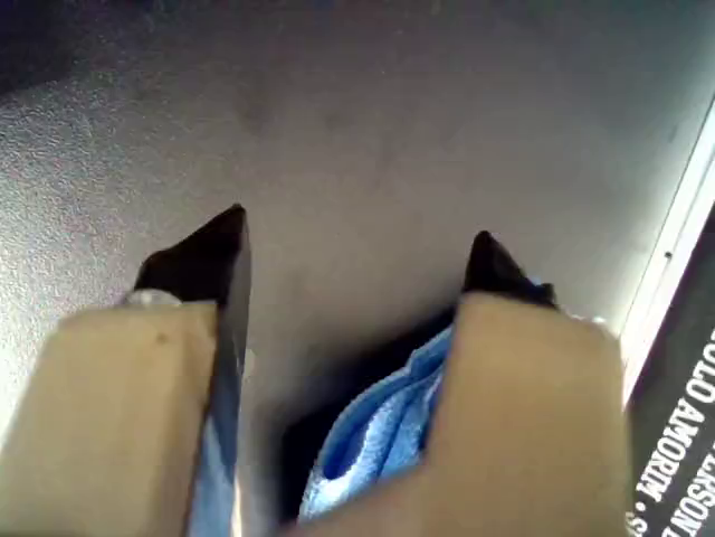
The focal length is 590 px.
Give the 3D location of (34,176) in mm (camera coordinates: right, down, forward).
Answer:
(-49, -17, 96)

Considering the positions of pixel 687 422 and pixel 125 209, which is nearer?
pixel 125 209

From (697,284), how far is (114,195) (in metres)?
0.585

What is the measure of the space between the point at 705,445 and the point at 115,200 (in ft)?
2.233

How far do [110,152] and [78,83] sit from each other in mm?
12

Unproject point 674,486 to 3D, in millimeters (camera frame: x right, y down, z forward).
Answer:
(380, 230, 645)

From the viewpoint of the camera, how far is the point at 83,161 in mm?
100

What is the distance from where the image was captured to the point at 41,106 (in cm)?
9.3

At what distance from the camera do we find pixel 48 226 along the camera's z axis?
0.328 feet

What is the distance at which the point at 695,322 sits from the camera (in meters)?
0.562

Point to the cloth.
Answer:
(375, 430)

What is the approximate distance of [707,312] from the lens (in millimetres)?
551

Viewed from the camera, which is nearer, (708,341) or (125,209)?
(125,209)

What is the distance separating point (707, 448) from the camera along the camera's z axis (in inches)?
23.65

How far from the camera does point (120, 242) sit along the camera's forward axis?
0.108 meters

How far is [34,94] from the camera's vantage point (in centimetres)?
9.2
